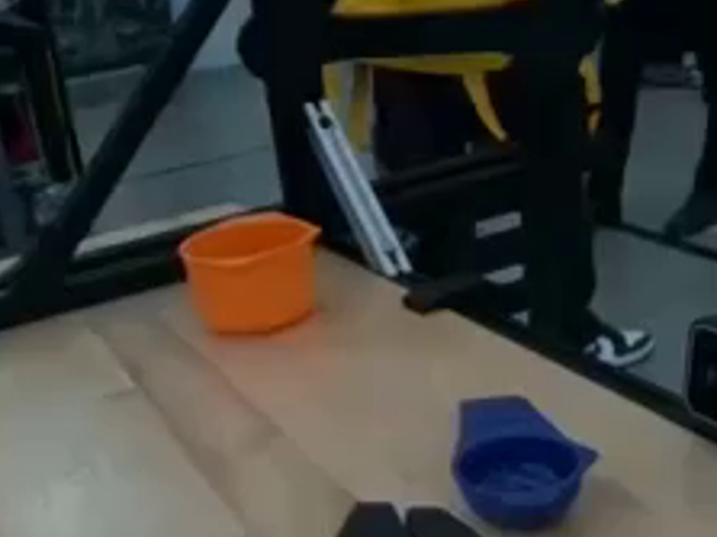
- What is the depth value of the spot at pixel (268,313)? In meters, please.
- Somewhere near 0.65 meters.
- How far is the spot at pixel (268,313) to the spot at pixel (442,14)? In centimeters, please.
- Around 31 centimeters.
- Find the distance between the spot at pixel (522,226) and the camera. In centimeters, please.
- 90 centimeters from the camera.
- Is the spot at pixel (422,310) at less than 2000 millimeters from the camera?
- yes
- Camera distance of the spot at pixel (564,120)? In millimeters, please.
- Somewhere near 908 millimeters.
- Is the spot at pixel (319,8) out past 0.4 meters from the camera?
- yes
